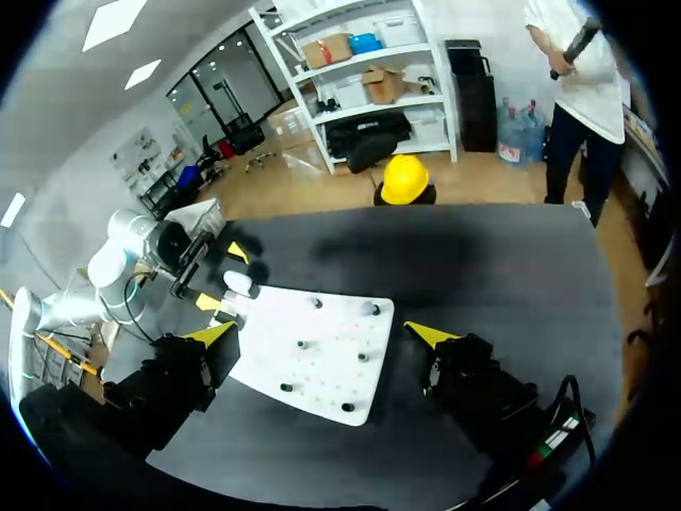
The surface at <400, 212> sits 37.3 cm from the camera.
Measured in 3D, the distance from the board at <320, 373> to the surface at <318, 172> is 211.9 cm.
From where the picture was taken, the board at <320, 373> is about 23.8 cm away.
